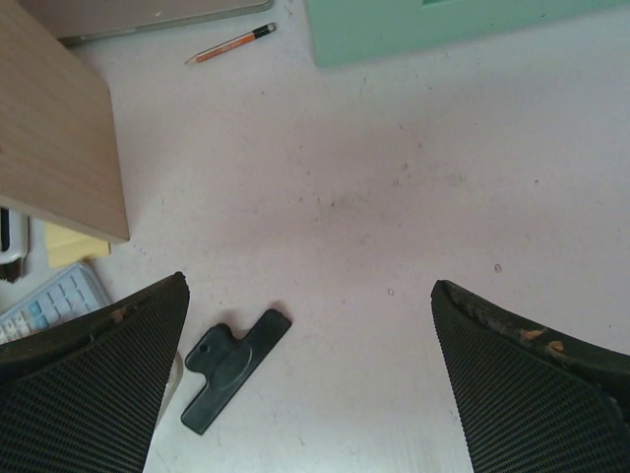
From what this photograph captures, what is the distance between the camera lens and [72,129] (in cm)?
27.6

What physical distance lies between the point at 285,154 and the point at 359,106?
7.1cm

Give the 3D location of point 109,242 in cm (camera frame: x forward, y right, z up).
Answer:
(31.1, -16.4, -0.2)

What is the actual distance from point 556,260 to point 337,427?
192 mm

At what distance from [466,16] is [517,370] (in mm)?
296

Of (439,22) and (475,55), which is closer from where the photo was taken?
(439,22)

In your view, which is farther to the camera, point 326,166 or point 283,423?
point 326,166

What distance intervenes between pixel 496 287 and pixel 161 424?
0.257 m

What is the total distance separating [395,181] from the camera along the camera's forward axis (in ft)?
0.975

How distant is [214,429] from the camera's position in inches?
10.71

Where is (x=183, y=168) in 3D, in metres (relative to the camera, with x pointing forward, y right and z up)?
(0.320, -0.107, 0.060)

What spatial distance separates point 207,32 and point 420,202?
0.798ft

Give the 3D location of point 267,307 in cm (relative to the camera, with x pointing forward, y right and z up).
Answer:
(28.7, -3.4, -4.9)

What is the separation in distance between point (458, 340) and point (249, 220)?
0.718ft

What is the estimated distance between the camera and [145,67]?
0.346 meters

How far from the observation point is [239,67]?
1.100 feet

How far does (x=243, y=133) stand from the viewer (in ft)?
1.052

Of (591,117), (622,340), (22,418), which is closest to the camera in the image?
(22,418)

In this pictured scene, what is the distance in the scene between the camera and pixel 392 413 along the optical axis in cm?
26.2

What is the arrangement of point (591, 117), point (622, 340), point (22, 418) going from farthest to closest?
point (591, 117) → point (622, 340) → point (22, 418)

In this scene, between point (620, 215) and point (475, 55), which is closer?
point (620, 215)

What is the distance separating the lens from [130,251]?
1.013 feet

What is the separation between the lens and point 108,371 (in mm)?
90
